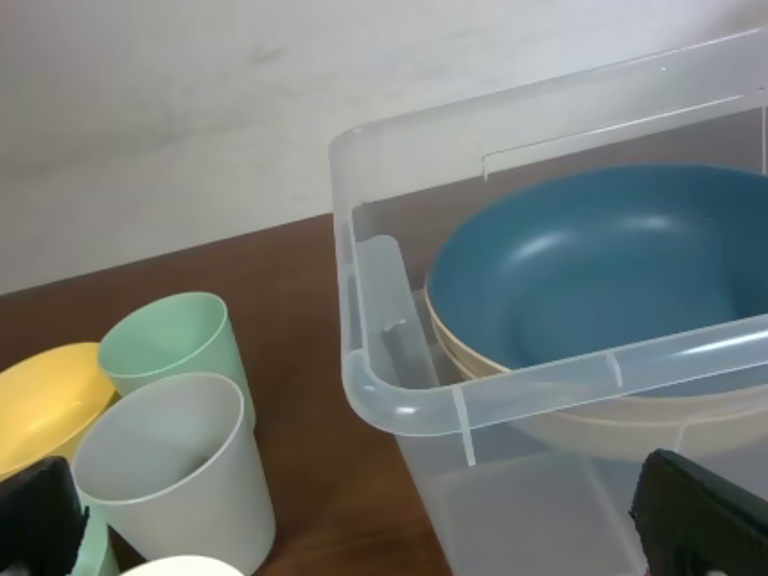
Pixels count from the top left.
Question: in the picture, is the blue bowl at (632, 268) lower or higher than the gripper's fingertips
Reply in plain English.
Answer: The blue bowl at (632, 268) is higher in the picture.

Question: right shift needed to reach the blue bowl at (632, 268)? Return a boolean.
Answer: True

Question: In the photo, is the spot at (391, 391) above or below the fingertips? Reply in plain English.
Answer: The spot at (391, 391) appears above the fingertips in the photo.

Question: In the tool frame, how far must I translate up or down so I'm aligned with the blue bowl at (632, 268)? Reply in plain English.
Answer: The TCP, moving up or down in gripper coordinates to center on the blue bowl at (632, 268), needs to go 8.0cm down.

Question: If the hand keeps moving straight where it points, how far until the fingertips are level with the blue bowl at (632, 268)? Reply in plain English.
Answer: For the fingertips to be even with the blue bowl at (632, 268), the arm must advance 25.6cm.

